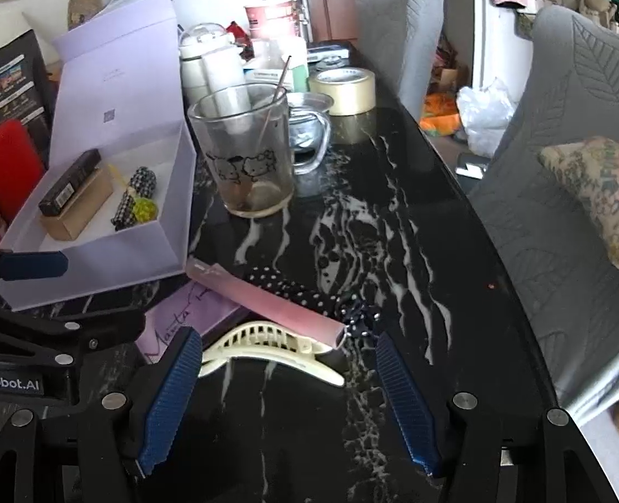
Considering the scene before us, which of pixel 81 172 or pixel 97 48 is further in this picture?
pixel 97 48

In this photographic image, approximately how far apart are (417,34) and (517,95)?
174.0 centimetres

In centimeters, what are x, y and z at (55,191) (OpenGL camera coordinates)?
(-29.0, 6.7, -30.4)

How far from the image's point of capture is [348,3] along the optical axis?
303.2 cm

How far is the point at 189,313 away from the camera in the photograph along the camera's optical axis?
227mm

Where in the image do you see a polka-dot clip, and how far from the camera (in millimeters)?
[297,290], 223 millimeters

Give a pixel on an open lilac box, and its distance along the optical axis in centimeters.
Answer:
(164, 246), 25.7 centimeters

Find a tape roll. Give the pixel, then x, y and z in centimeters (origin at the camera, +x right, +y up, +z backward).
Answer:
(343, 89), at (5.2, 23.1, -44.5)

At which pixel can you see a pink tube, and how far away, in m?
(269,304), 0.206 m

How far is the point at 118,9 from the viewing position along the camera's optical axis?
37.4 cm

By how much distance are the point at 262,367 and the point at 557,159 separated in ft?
1.083

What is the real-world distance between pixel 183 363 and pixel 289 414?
0.369 ft

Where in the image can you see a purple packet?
(181,323)

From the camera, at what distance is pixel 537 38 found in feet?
1.090

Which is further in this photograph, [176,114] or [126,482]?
[176,114]

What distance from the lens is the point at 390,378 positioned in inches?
3.98

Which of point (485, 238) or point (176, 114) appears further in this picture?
point (176, 114)

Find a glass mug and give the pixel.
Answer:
[247,152]

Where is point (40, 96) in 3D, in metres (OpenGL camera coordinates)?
(-0.423, 0.245, -0.368)

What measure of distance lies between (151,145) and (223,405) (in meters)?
0.356

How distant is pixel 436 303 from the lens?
0.754 ft

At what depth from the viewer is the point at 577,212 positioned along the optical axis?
0.302 meters

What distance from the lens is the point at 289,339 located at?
0.204 metres
